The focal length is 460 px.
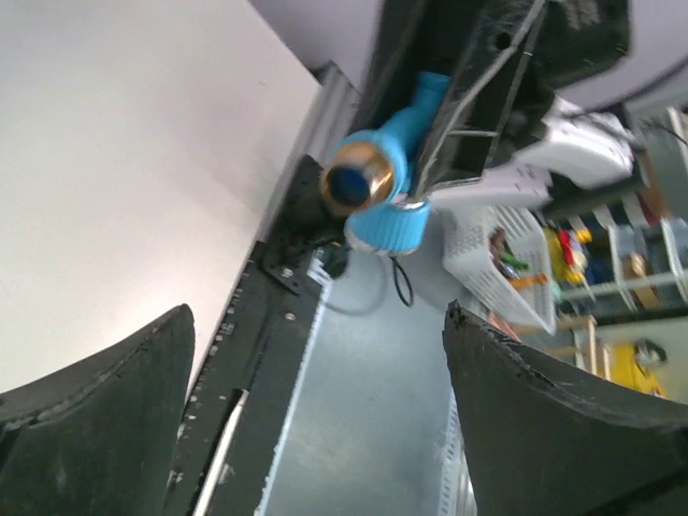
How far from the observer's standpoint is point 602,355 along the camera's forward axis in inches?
146.34

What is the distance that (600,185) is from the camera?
49.4 centimetres

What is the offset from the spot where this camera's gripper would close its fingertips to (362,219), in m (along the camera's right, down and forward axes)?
(0.017, -0.037, 0.075)

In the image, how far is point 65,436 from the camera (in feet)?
0.233

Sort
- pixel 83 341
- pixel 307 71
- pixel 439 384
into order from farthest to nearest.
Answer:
1. pixel 439 384
2. pixel 307 71
3. pixel 83 341

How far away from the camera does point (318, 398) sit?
57.1 cm

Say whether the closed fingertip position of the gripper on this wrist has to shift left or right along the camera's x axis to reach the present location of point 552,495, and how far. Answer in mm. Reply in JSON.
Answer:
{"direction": "right", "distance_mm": 43}

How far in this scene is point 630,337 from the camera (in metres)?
4.133

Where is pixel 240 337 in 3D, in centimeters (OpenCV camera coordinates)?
(-11.5, 8.7, 50.4)

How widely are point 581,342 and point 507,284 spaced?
131.93 inches

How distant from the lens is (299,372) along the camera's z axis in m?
0.554

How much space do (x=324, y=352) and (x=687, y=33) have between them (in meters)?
0.647

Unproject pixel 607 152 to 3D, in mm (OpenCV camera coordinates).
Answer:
(254, -102, 454)

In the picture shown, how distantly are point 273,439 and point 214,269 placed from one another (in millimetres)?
197

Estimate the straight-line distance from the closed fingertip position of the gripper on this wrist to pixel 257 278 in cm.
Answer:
40.4

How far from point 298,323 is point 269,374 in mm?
77

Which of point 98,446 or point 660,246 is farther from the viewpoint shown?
point 660,246

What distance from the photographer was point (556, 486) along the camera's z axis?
78 mm

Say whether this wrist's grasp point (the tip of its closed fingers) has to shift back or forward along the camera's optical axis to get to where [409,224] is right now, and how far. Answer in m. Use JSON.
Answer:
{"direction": "forward", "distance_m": 0.072}

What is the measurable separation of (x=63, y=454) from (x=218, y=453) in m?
0.420

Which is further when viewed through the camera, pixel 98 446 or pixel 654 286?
pixel 654 286

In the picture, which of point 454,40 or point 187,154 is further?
point 187,154

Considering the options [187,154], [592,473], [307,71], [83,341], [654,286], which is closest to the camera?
[592,473]

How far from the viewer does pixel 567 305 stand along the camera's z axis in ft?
14.344

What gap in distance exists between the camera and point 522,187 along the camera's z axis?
1.725 feet

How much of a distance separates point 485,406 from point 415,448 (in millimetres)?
644

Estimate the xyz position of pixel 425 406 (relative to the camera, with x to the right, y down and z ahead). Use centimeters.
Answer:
(12.9, 23.8, 74.2)
